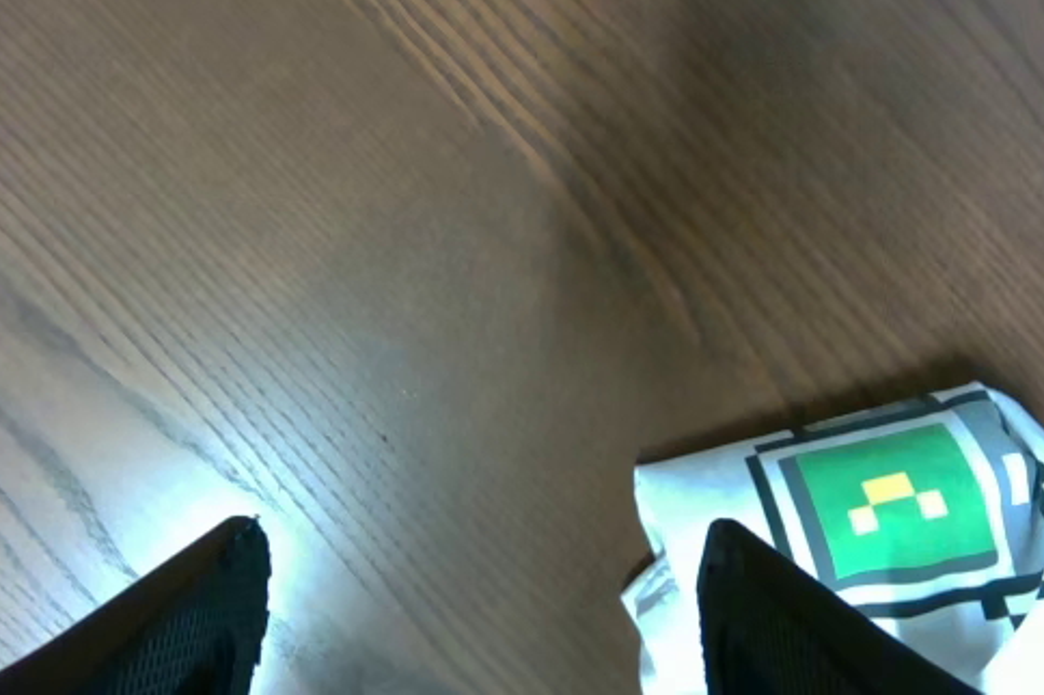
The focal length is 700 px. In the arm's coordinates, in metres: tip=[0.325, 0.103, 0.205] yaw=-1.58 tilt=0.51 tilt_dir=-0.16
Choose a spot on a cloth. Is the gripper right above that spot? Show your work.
Cloth: at (922, 499)
Where the gripper would land: (430, 405)
Gap right in the image: about 0.191 m
Gap up in the image: about -0.032 m
Image right, in the arm's axes = (cos(yaw), sin(yaw)) = (cos(-1.58), sin(-1.58)) = (-0.009, -1.000)
Image up, in the arm's axes = (-sin(yaw), cos(yaw)) = (1.000, -0.009)
Move = gap right * image right + gap up * image up = 0.191 * (-0.009, -1.000) + (-0.032) * (1.000, -0.009) = (-0.034, -0.191) m
Target = tip + move = (0.325, 0.103) + (-0.034, -0.191) = (0.291, -0.088) m
Distance to move = sqrt((-0.034)^2 + (-0.191)^2) = 0.194 m
Lined up (within 0.02 m)? 0.194 >= 0.02, so no
